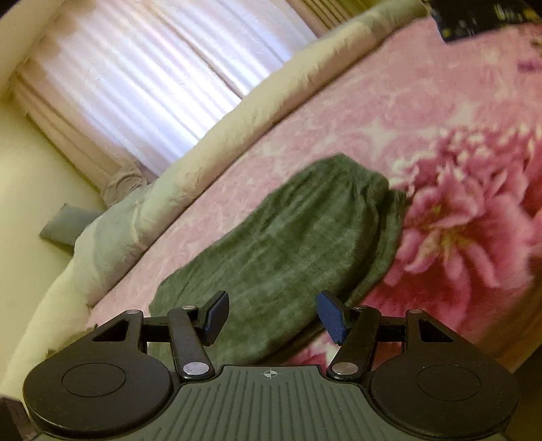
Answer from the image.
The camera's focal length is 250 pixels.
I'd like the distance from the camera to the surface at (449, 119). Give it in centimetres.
Approximately 21.8cm.

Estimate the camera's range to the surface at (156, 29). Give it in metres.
Approximately 1.430m.

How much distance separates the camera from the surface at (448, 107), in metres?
Approximately 0.231m.

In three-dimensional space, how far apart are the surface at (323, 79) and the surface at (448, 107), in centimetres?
Approximately 57.3cm.

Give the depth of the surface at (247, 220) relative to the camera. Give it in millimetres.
Approximately 340mm.

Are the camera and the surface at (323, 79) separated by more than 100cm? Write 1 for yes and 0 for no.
0

